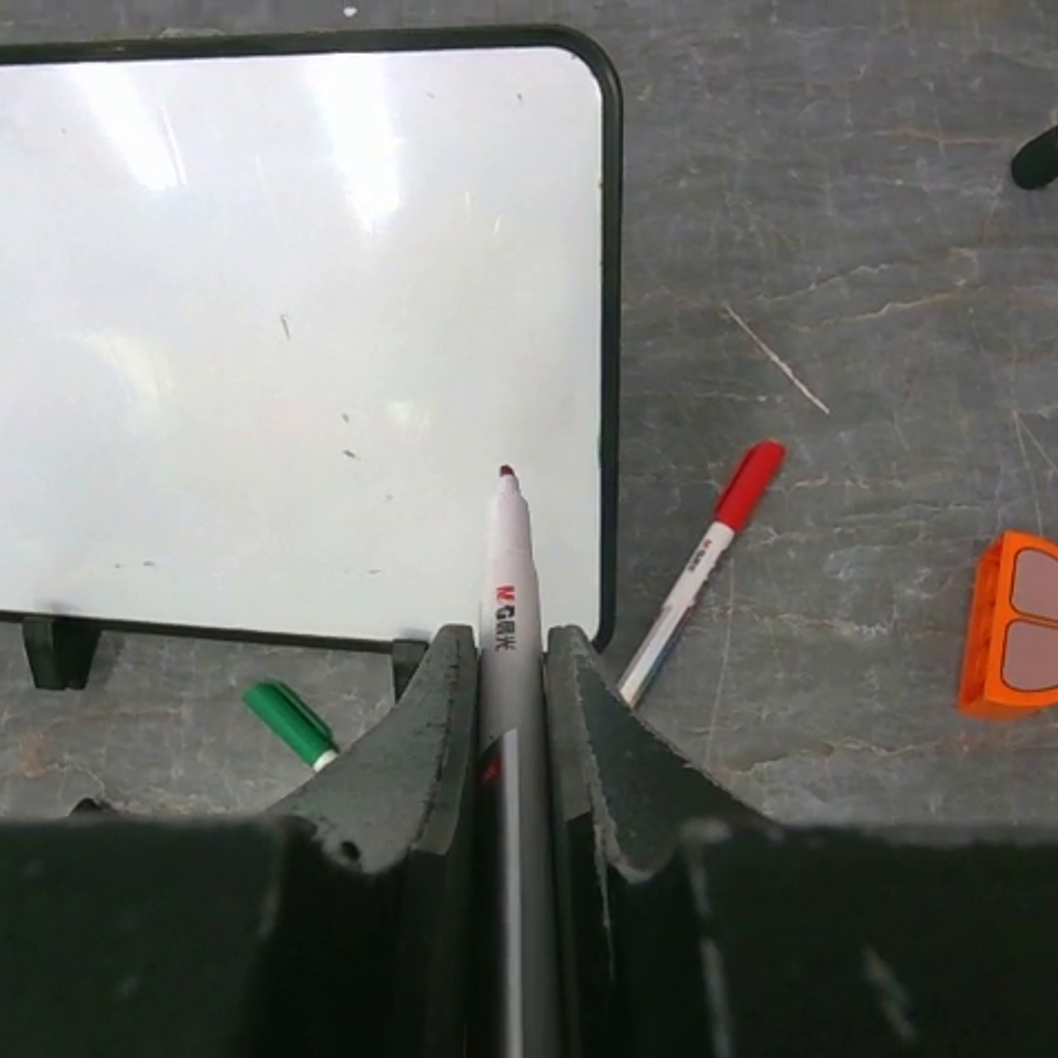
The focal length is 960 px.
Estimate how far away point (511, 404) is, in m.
0.311
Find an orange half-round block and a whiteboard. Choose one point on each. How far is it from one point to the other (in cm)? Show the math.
Orange half-round block: at (1039, 604), depth ≈ 33.3 cm
Whiteboard: at (202, 289), depth ≈ 31.1 cm
Gap in the image plane ≈ 30.3 cm
Depth gap = 33.3 - 31.1 = 2.2 cm
Straight-line distance = √(gap in the image plane² + depth gap²) = √(30.3² + 2.2²) = 30.4 cm
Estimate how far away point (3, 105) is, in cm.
29.3
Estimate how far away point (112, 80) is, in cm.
28.4
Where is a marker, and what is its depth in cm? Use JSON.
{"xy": [764, 455], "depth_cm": 38.8}
